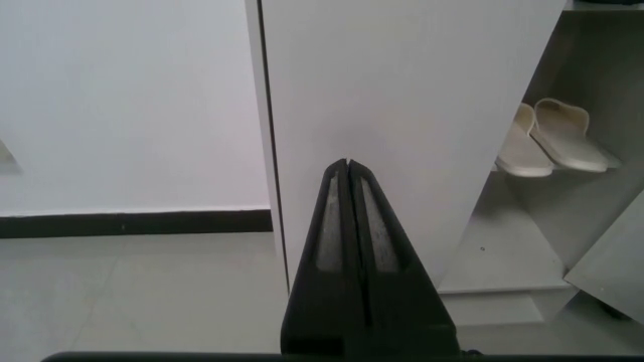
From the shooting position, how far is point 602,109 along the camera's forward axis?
45.9 centimetres

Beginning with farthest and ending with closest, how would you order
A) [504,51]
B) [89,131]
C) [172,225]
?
[172,225], [89,131], [504,51]

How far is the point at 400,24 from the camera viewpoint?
239 millimetres

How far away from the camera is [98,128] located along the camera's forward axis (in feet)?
1.874

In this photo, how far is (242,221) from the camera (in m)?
0.713

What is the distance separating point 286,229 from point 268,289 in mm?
323

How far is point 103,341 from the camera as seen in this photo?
0.575 m

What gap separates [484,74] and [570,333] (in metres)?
0.588

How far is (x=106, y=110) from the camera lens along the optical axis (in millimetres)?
549

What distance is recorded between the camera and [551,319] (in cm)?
58.1

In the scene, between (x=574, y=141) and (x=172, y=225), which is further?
(x=172, y=225)

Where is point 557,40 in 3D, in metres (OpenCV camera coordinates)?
(0.372, -0.225, 0.516)

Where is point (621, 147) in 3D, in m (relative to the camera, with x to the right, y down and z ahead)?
(0.394, -0.048, 0.431)

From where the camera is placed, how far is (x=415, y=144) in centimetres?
31.0

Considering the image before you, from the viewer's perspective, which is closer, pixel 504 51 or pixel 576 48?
pixel 504 51

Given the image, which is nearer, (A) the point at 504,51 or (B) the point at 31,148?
(A) the point at 504,51

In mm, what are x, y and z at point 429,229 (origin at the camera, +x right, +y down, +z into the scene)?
(129, 55, 396)

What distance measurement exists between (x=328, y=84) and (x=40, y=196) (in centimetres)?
70.9

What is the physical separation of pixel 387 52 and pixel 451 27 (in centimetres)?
4.9

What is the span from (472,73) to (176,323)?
2.007ft

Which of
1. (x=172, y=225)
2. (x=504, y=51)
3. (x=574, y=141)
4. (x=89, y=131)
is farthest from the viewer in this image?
(x=172, y=225)

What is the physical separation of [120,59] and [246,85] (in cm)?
18.9

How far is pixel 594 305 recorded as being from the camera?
2.110 ft
